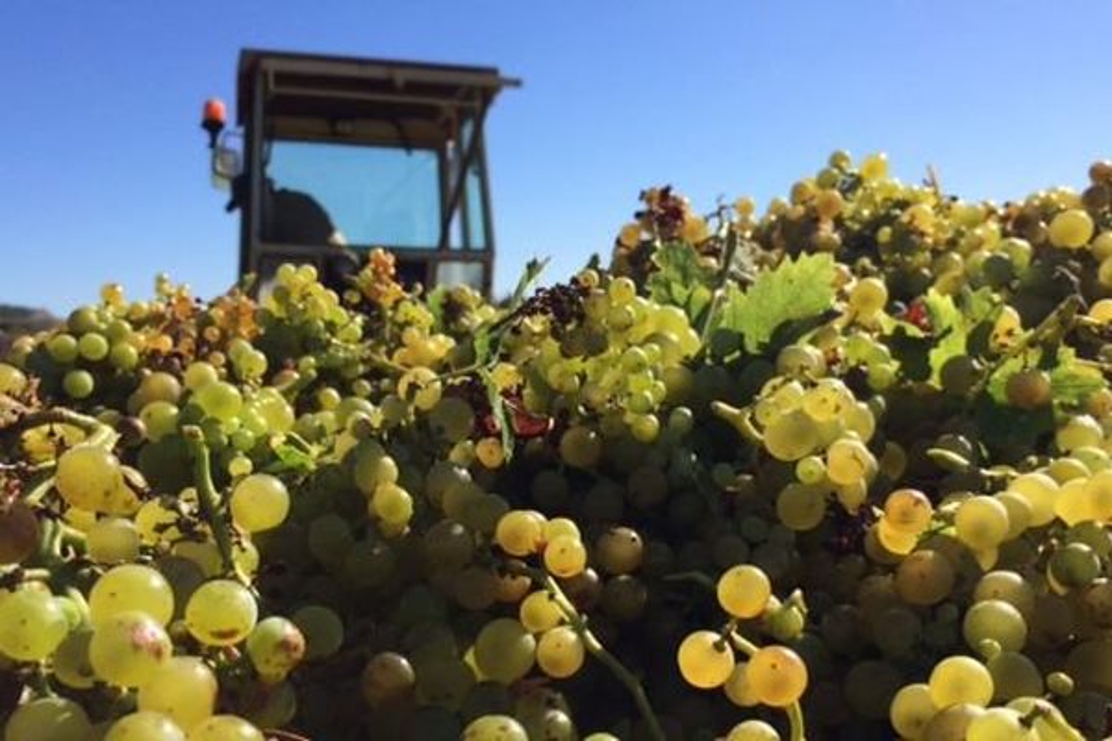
distance from the single grape located at (180,691) to the green grape located at (132,593) is roughly 1.0 inches
Looking at the grape stem located at (210,495) and the single grape located at (180,691), what sits nearer the lens is the single grape.
Physically, the green grape located at (132,593) is about 0.6 inches in length.
From the lens, the green grape located at (132,593) is about 15.1 inches away.
